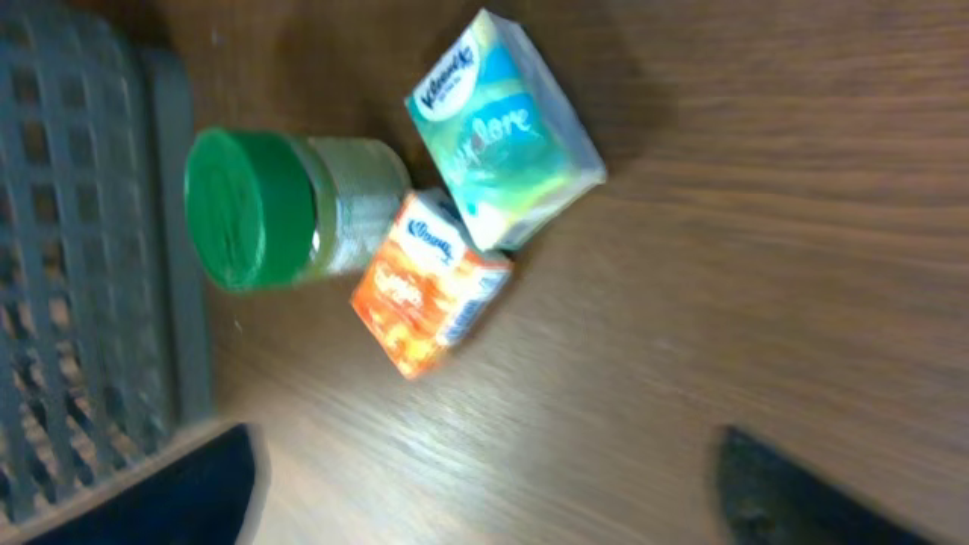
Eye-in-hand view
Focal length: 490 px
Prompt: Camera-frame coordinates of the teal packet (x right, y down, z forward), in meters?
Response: 0.005, -0.056, 0.176

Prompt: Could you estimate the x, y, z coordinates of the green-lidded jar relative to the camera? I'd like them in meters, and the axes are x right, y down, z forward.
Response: -0.072, -0.028, 0.190

